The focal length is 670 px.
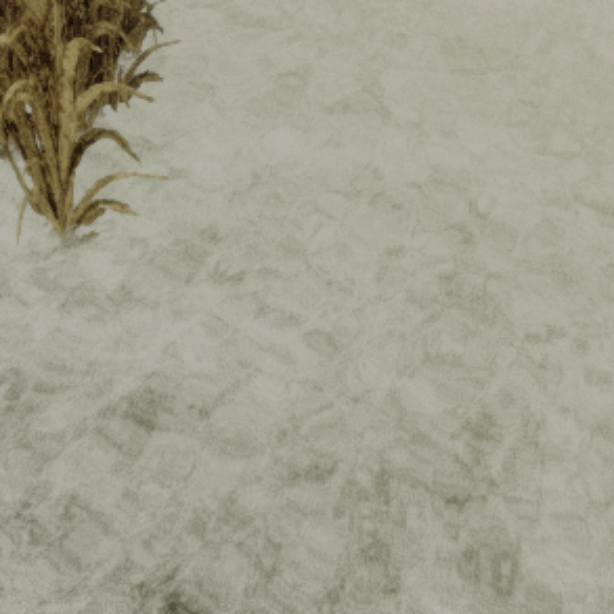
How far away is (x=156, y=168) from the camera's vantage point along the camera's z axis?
4748mm

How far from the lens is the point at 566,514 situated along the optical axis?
3.64 metres

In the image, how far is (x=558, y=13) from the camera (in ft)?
24.2

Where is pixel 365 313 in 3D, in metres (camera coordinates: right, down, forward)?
(0.38, 0.01, 4.24)

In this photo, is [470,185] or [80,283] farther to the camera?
[470,185]

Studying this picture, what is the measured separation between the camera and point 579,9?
7.54 m

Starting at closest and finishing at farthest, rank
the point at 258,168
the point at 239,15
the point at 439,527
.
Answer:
1. the point at 439,527
2. the point at 258,168
3. the point at 239,15

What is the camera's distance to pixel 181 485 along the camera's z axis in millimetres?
3480

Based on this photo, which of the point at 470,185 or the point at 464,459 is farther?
the point at 470,185

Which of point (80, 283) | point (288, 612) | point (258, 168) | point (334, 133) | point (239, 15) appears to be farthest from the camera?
point (239, 15)

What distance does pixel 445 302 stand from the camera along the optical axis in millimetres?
4384

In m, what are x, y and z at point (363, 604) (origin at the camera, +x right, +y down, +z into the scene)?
(0.28, 1.28, 3.27)

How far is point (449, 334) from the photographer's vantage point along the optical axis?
13.9ft

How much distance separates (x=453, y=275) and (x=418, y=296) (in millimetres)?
345

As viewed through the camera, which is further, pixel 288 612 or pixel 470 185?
pixel 470 185

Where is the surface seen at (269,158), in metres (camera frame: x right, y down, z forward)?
(-0.27, -1.15, 4.99)

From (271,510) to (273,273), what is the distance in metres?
1.46

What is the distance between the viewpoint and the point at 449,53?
638 cm

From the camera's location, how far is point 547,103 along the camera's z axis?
19.9 ft

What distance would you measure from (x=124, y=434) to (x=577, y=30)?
6633mm

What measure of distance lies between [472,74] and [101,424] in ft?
15.3

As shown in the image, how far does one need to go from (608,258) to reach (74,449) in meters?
3.77

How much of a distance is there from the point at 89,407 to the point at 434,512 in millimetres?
1813
